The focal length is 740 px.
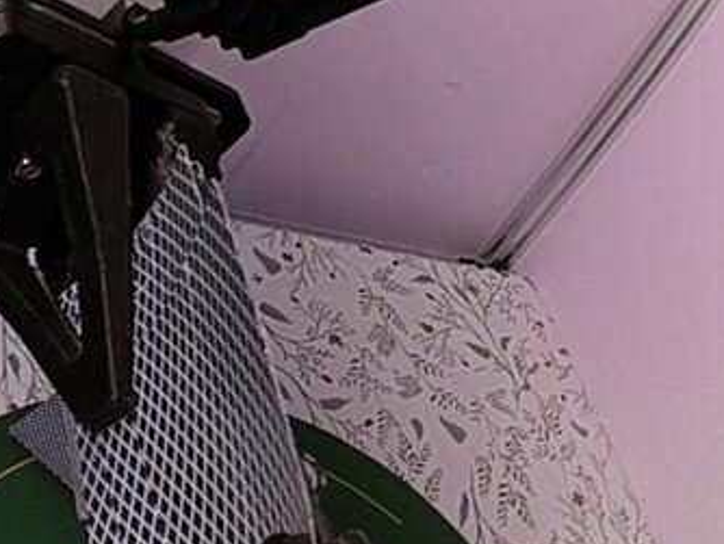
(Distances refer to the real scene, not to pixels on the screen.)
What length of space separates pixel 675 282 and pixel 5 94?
0.68m

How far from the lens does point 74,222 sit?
0.15 metres

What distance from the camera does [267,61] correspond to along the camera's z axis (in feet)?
2.11

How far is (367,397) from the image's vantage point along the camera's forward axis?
61.7 centimetres

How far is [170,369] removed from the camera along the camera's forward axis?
0.478 ft

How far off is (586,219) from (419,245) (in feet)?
0.66

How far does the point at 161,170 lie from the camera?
0.17m

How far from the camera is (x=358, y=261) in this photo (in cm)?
73.9

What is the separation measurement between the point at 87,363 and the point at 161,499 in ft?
0.11

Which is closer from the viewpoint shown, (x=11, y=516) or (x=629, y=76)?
(x=11, y=516)

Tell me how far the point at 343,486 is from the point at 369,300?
0.706ft

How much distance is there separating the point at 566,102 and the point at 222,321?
0.71m

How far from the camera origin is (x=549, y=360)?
786 mm

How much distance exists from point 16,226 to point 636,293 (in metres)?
0.68

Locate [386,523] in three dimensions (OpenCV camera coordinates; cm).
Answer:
(2.0, 18.9, 53.4)

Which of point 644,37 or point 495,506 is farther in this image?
point 644,37

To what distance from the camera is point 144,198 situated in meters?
0.17

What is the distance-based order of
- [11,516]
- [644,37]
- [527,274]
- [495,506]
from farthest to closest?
[527,274] → [644,37] → [495,506] → [11,516]

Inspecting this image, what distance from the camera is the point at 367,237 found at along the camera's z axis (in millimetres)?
850

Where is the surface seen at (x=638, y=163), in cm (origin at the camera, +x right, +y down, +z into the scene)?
(30.1, -11.1, 76.0)

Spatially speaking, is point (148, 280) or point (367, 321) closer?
point (148, 280)

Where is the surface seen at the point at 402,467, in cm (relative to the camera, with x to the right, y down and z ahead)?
(3.3, 15.7, 58.3)

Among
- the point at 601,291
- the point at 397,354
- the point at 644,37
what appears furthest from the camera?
the point at 601,291
